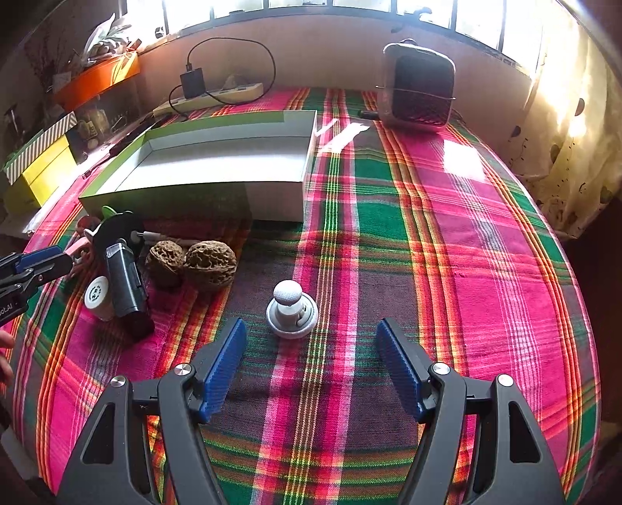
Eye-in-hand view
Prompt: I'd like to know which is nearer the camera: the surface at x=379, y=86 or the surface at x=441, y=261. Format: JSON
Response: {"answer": "surface at x=441, y=261"}

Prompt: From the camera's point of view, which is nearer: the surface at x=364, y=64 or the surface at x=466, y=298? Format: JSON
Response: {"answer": "surface at x=466, y=298"}

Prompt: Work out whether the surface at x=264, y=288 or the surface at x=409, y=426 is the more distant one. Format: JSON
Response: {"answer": "surface at x=264, y=288"}

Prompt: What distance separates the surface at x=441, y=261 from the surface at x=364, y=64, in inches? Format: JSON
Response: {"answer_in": 19.6}

